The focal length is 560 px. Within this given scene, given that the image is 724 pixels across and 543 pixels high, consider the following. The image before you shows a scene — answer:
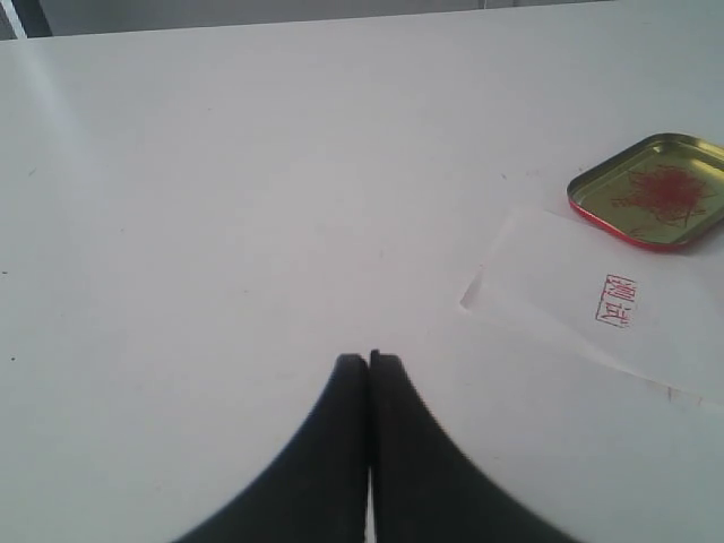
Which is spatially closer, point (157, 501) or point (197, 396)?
point (157, 501)

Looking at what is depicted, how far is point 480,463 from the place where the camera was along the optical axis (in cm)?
24.5

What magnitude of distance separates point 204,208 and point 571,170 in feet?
0.881

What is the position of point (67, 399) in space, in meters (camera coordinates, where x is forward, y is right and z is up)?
(0.277, -0.144, -0.076)

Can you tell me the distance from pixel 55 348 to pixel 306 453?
0.896ft

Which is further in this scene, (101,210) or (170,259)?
(101,210)

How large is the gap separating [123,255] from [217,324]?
0.095 meters

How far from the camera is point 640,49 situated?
579 mm

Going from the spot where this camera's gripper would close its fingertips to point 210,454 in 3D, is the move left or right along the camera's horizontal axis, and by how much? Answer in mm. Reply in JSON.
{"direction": "left", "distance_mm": 69}

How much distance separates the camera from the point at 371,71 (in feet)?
1.864

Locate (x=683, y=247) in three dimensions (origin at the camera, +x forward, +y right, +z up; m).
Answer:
(0.342, 0.197, -0.001)

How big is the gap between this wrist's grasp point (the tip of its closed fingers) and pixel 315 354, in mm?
176

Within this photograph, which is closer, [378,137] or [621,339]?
[621,339]

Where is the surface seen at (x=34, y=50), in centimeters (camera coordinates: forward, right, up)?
(64.4, -37.2, 22.4)

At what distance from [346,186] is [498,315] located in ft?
0.513

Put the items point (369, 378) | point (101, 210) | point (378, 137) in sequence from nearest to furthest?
point (369, 378)
point (101, 210)
point (378, 137)

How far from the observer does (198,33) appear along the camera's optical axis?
67.1cm

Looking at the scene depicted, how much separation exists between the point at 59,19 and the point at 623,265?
0.760 metres

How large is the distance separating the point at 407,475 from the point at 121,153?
1.467 feet

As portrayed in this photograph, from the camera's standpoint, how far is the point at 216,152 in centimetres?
45.5

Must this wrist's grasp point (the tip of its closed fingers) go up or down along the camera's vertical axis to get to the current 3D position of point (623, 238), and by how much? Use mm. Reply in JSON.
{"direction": "up", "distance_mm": 37}

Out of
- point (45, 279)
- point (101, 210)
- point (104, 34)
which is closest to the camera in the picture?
point (45, 279)

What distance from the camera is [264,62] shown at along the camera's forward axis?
598mm

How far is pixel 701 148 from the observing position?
0.415m

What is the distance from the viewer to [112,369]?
290 millimetres

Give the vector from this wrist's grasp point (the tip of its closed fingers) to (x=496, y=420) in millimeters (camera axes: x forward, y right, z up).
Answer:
(141, 61, -49)

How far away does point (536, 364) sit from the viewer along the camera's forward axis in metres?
0.283
